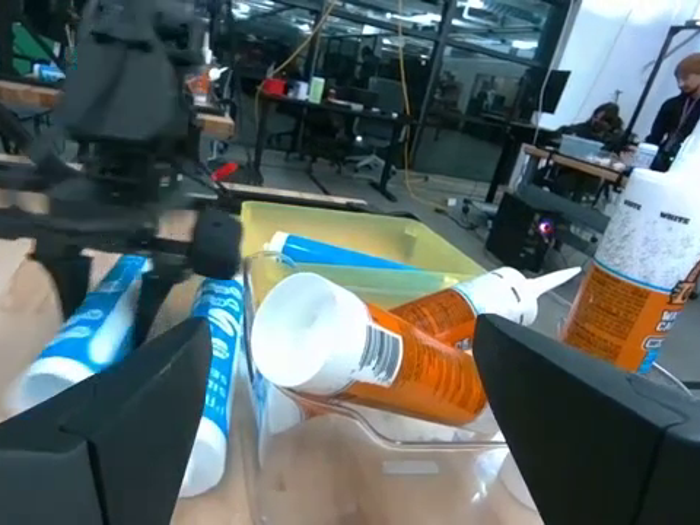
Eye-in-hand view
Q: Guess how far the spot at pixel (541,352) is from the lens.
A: 0.087 m.
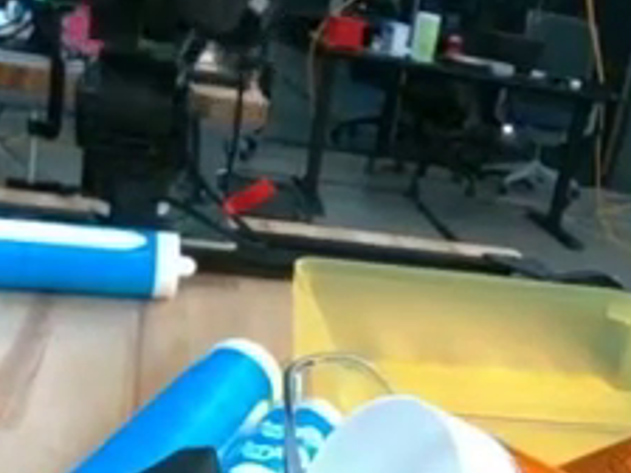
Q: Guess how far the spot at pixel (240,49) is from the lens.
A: 0.550 m.
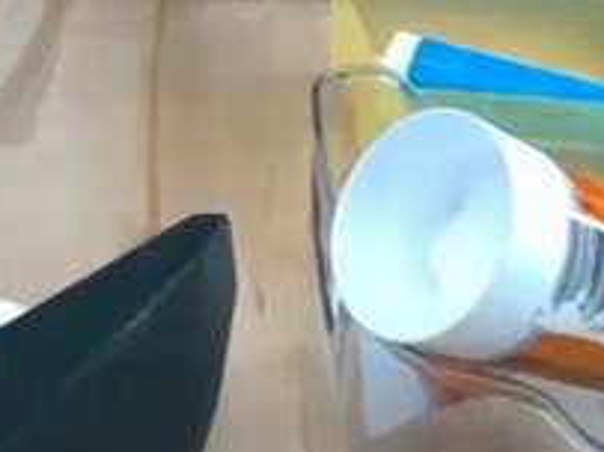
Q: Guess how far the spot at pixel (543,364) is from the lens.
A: 0.201 m.
